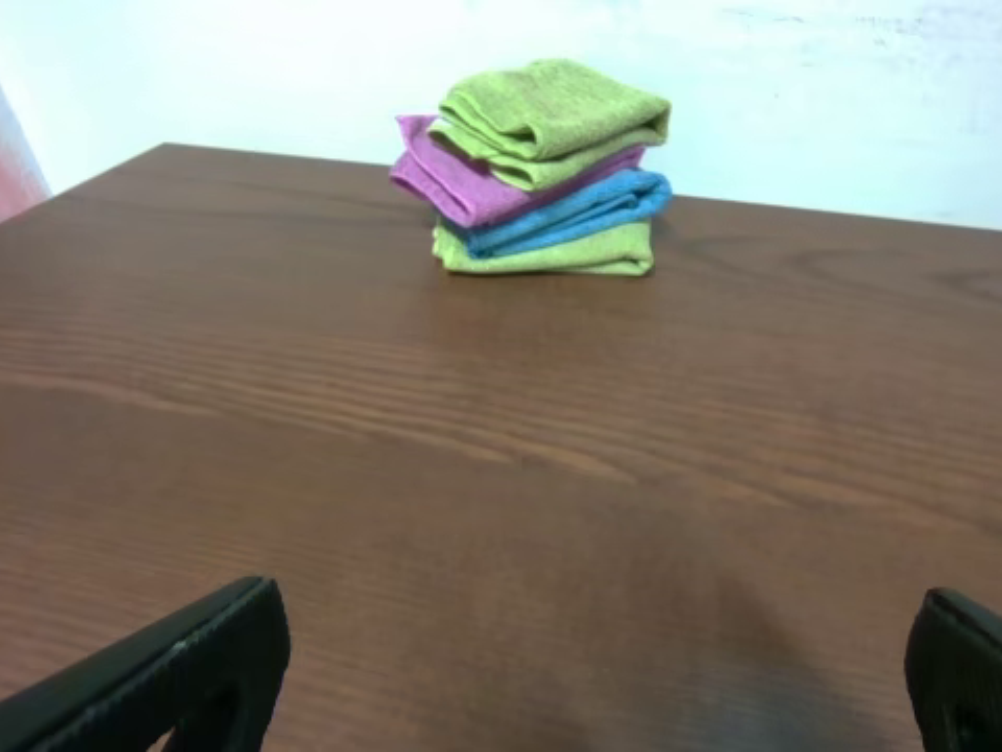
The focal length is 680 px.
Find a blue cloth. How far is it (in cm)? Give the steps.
Location: (623, 199)
Endpoints: (466, 246), (667, 184)
Apparent size = sqrt((667 - 466)**2 + (246 - 184)**2) = 210 px
Physical size ~ 15.2 cm
Distance from the camera = focal length * physical size / apparent size = 680 * 15.2 / 210 = 49.2 cm
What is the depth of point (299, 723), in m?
0.233
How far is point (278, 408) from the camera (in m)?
0.361
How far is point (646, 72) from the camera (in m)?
0.587
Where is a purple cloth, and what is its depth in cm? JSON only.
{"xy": [437, 176], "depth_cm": 44.1}
